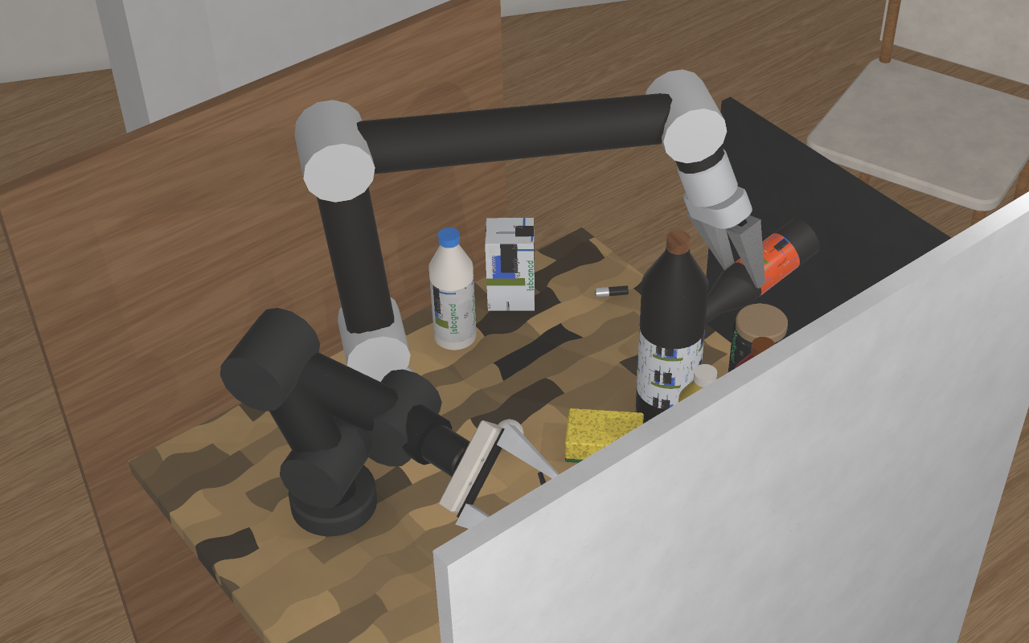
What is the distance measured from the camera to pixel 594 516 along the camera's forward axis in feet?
4.29

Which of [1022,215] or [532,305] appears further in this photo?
[532,305]

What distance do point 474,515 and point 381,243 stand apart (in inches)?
28.63

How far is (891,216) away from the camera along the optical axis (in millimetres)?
2307

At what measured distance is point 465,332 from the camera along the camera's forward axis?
223.0 centimetres

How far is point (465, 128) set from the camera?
188.6 centimetres

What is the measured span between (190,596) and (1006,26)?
2126 millimetres

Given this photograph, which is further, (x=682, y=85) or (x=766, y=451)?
(x=682, y=85)

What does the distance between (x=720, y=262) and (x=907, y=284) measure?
2.455 ft

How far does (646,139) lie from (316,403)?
1.800 feet

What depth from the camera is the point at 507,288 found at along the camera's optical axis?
89.63 inches

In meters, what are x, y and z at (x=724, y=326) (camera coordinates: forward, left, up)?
(2.808, -0.389, -0.010)

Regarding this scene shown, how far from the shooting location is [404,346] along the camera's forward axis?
204.2 centimetres

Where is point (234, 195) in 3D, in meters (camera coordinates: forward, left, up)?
(2.251, 0.416, 0.187)

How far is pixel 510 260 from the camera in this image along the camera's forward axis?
7.341 feet

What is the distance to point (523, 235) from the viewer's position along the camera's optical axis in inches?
87.86

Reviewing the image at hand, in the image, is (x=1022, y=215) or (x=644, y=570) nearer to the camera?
(x=644, y=570)
